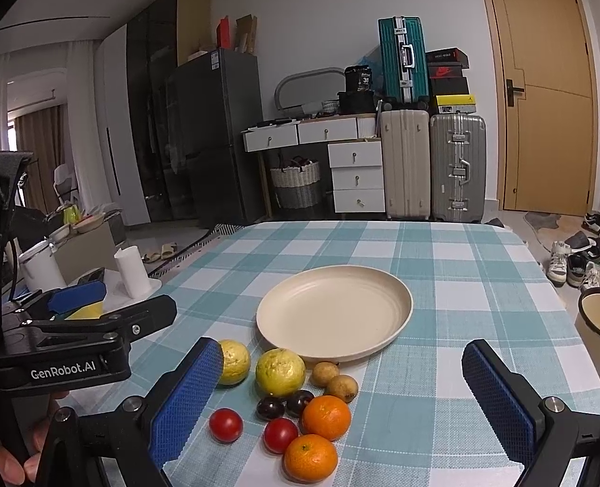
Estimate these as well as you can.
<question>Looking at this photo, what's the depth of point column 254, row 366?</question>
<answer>Estimated at 0.31 m.</answer>
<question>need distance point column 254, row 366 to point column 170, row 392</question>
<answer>Around 0.25 m, point to point.</answer>
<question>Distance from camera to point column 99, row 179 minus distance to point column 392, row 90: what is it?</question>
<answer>The gap is 1.21 m.</answer>
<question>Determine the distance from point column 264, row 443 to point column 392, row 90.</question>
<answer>Approximately 1.83 m.</answer>
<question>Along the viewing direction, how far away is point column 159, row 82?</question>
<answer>Close to 2.13 m.</answer>
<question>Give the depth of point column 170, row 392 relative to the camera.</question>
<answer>The camera is 0.07 m from point column 170, row 392.</answer>
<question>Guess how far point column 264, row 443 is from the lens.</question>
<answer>Roughly 0.20 m from the viewpoint.</answer>
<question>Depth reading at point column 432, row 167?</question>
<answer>1.59 m, roughly.</answer>
